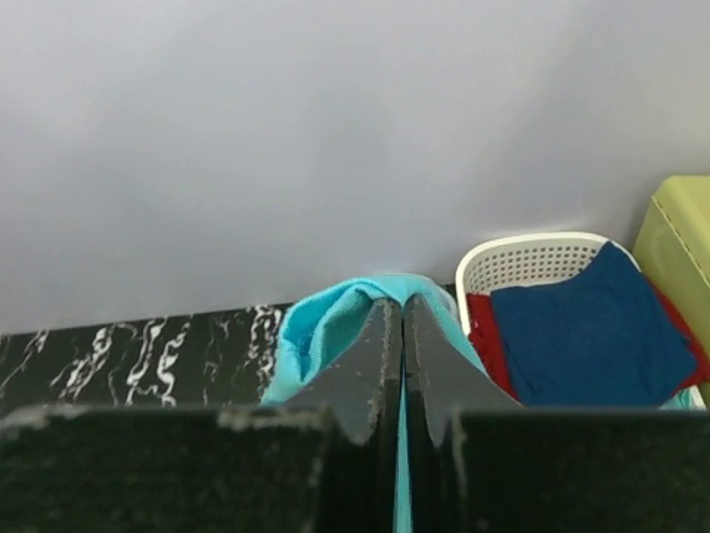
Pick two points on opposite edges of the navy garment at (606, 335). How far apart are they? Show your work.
Actual span ≈ 19.1 cm
Endpoints: (511, 375), (664, 311)
Span in the image = √((664 − 511)² + (375 − 311)²) = 166 px
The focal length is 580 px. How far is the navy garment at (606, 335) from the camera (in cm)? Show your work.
Depth = focal length × actual span / span in the image = 580 × 19.1 / 166 = 66.7 cm
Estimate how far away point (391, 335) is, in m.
0.112
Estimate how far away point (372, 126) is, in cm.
64.6
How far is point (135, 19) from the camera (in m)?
0.532
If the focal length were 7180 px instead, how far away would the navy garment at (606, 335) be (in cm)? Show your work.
Depth = focal length × actual span / span in the image = 7180 × 19.1 / 166 = 826.1 cm
